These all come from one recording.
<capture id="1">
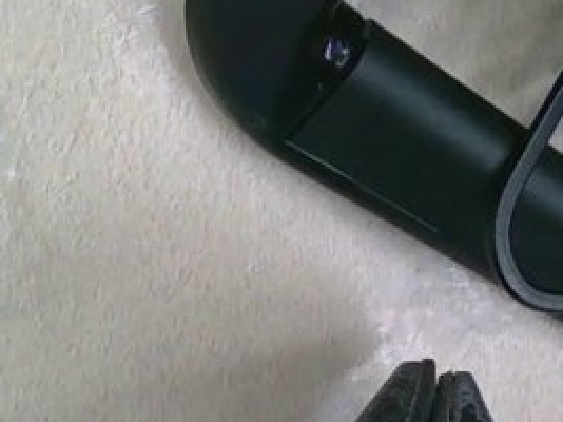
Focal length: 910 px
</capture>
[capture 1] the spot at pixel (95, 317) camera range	0.154 m.
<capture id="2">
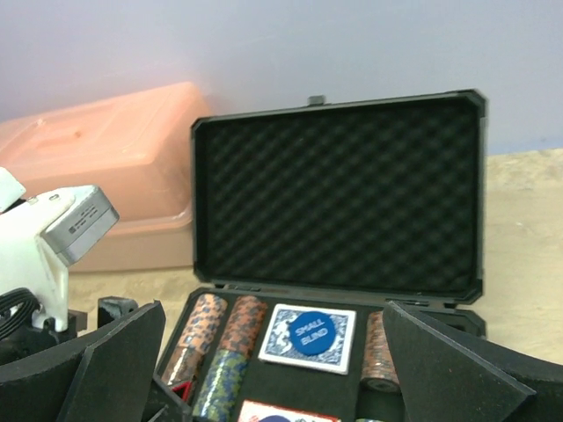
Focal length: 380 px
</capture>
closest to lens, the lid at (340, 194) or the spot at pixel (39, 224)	The spot at pixel (39, 224).
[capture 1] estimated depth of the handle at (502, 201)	0.142 m.
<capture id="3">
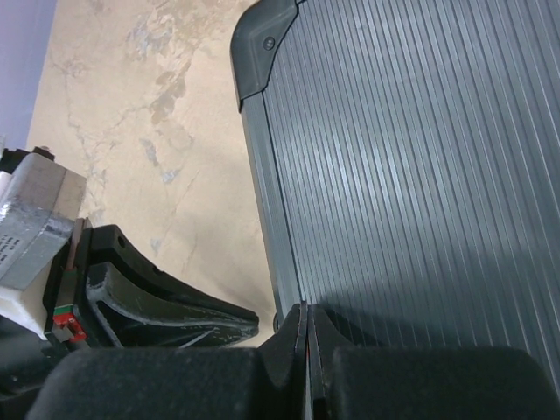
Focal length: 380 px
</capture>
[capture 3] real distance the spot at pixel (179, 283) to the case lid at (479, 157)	0.194 m.
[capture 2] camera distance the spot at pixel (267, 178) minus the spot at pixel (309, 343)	0.087 m.
